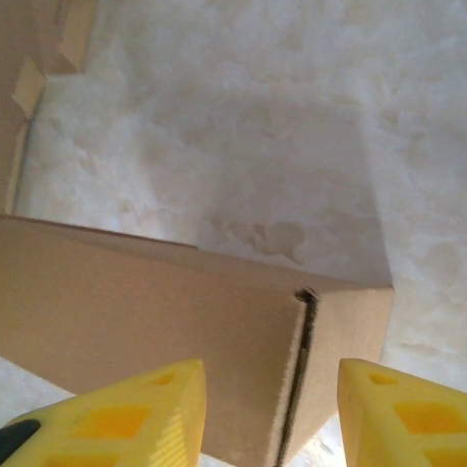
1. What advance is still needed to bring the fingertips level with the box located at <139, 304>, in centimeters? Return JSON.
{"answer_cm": 4.0}
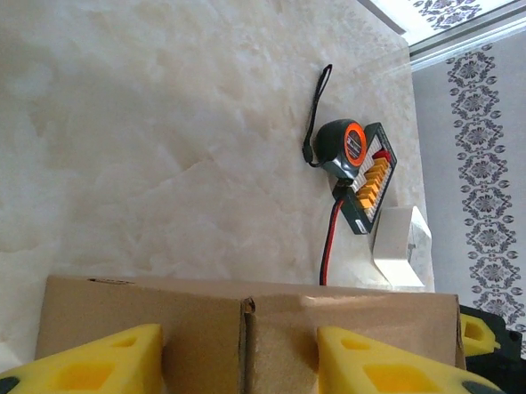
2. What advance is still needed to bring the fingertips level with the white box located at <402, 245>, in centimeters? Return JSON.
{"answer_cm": 29.7}
